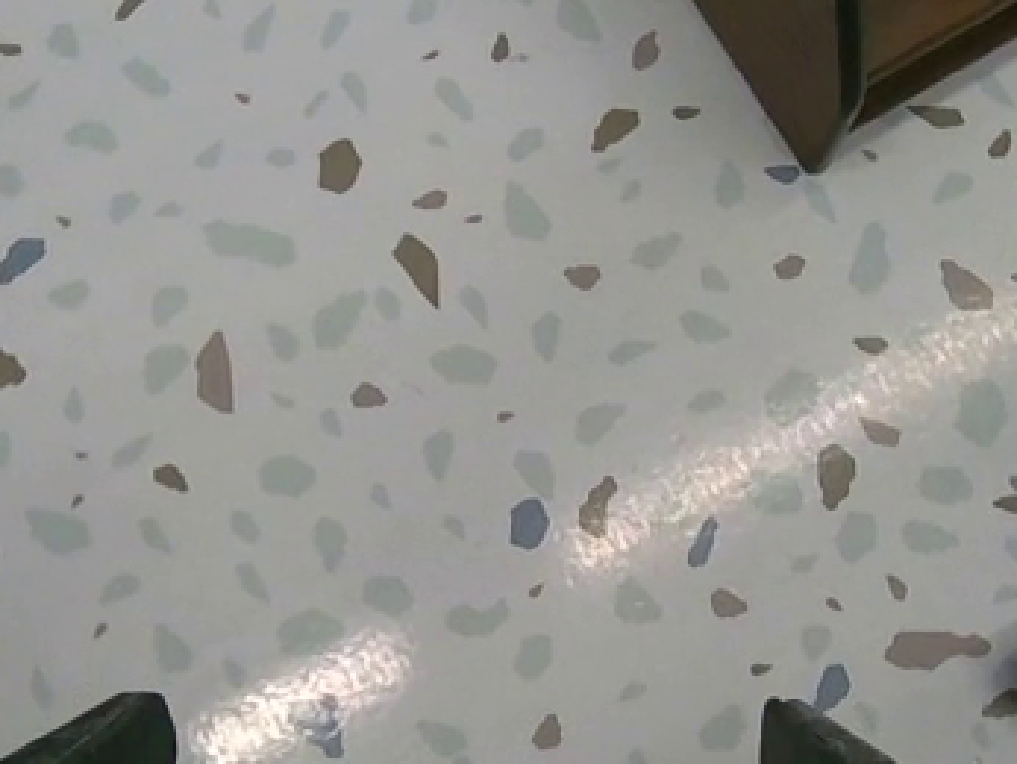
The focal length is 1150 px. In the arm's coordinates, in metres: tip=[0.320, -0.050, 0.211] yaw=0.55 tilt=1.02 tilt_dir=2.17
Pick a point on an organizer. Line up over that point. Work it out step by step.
Organizer: pixel (830, 4)
Spot straight below the gripper: (539, 722)
Error right in the image ≈ 0.080 m
Error up in the image ≈ 0.187 m
Image right, in the arm's axes = (cos(yaw), sin(yaw)) = (cos(0.55), sin(0.55)) = (0.853, 0.523)
Image up, in the arm's axes = (-sin(yaw), cos(yaw)) = (-0.523, 0.853)
Move = error right × image right + error up × image up = 0.080 × (0.853, 0.523) + 0.187 × (-0.523, 0.853) = (-0.030, 0.201) m
New position = tip + move = (0.320, -0.050) + (-0.030, 0.201) = (0.290, 0.151) m
Length of the move = √((-0.030)² + 0.201²) = 0.203 m
Lined up before the move (within 0.02 m)? 0.203 ≥ 0.02, so no
